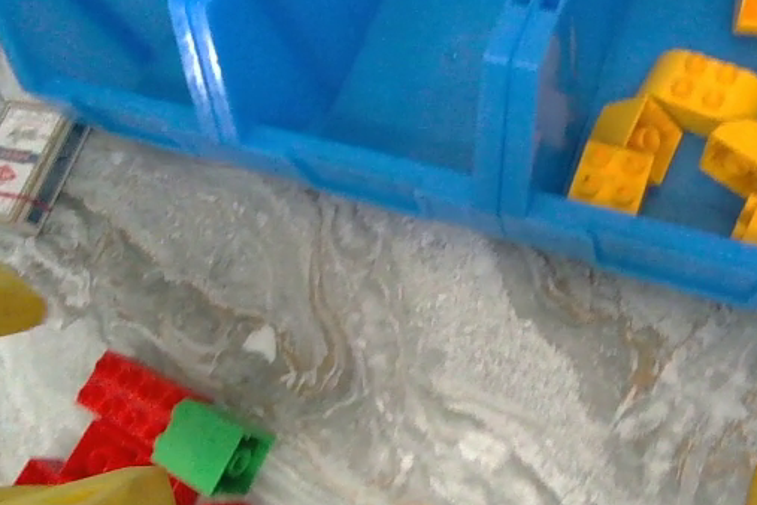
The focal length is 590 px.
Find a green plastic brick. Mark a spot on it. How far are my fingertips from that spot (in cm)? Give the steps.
Where the fingertips would meet: at (462, 492), depth ≈ 9.3 cm
Green plastic brick: at (206, 448), depth ≈ 26.9 cm
Ahead = object depth - fingertip depth = 26.9 - 9.3 = 17.6 cm
Right of the fingertips ≈ -11.7 cm
Down from the fingertips ≈ 4.7 cm
Total distance = √(ahead² + right² + down²) = √(17.6² + (-11.7)² + 4.7²) = 21.7 cm
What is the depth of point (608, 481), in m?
0.260
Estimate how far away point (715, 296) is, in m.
0.253
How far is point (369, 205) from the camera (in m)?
0.334
